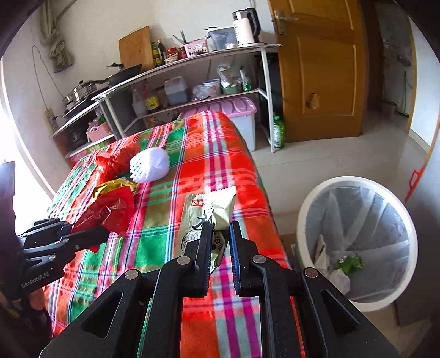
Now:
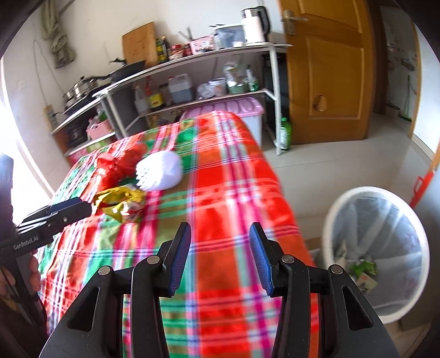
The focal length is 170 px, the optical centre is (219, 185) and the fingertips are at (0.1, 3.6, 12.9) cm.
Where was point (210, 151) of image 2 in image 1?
[195, 147]
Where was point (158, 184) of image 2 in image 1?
[147, 176]
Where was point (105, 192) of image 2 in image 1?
[103, 184]
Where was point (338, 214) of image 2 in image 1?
[314, 203]
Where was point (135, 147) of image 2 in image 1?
[130, 146]
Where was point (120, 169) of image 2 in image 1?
[116, 165]
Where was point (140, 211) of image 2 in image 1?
[132, 200]
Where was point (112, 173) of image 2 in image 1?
[109, 169]
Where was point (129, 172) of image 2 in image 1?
[124, 168]
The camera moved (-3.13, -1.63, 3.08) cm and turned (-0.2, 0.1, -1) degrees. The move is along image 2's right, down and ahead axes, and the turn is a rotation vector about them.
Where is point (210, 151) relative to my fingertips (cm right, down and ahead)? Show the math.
Match in image 1: (195, 147)
Lens distortion: small
Without the rotation = (195, 147) rotated by (0.2, -0.1, 1) degrees = (195, 146)
Parallax in x = 195 - 210 = -15 px
Pixels from centre = 195 - 219 = -24 px
Depth = (focal length × move right - pixels from centre × move ahead) / parallax = (170 × (-3.13) - (-24) × 3.08) / (-15) = (-532.1 - (-73.92)) / (-15) = -458.18 / (-15) = 30.5 cm
Right of the camera = (x - centre x) × depth / focal length = (210 - 219) × 30.5 / 170 = -1.6 cm
Down from the camera = (y - centre y) × depth / focal length = (151 - 185) × 30.5 / 170 = -6.1 cm
From the fingertips = (right, down, depth) - fingertips = (-1.6, -6.1, 30.5) - (0.1, 3.6, 12.9) = (-1.7, -9.7, 17.6) cm
Would closing now pinch that exact spot? no
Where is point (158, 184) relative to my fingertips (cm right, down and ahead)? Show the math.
Match in image 1: (147, 176)
Lens distortion: too large to triangulate
Depth by eye ≈ 22.5 cm
Right of the camera ≈ -8.4 cm
Down from the camera ≈ -0.1 cm
From the fingertips = (right, down, depth) - fingertips = (-8.4, -0.1, 22.5) - (0.1, 3.6, 12.9) = (-8.5, -3.7, 9.6) cm
Would closing now pinch that exact spot? no
